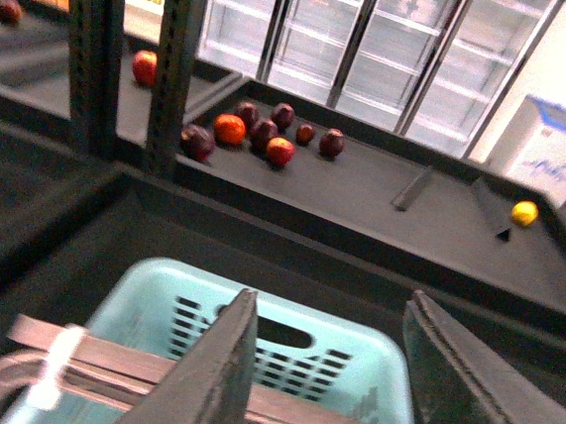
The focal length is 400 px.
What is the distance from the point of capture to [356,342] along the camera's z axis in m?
0.412

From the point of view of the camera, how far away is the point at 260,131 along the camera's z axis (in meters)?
1.165

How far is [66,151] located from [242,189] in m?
0.348

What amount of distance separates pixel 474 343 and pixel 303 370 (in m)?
0.400

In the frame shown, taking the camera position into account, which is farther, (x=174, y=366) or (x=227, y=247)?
(x=227, y=247)

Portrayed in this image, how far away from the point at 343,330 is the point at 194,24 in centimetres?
52.8

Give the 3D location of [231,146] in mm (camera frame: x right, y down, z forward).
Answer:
(-151, -194, 1179)

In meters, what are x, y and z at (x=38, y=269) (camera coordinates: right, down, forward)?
(-0.364, 0.086, 0.594)

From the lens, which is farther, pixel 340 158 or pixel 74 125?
pixel 340 158

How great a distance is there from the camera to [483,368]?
0.069 m

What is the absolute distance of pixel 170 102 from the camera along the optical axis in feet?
2.299

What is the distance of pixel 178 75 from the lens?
67.3 centimetres

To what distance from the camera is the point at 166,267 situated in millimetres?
413

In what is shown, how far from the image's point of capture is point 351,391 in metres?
0.436

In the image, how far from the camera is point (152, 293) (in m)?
0.413

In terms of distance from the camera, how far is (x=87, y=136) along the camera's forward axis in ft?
2.520

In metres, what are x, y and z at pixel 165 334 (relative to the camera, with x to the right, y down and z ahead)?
(-0.132, 0.137, 0.444)

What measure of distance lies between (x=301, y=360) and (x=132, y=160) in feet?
2.032

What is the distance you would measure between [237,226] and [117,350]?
0.552m

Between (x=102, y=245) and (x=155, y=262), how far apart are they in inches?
12.38

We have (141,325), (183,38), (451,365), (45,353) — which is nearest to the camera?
(451,365)

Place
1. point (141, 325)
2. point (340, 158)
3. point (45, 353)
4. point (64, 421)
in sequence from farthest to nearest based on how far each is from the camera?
point (340, 158), point (141, 325), point (64, 421), point (45, 353)

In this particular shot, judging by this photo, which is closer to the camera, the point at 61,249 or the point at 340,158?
the point at 61,249
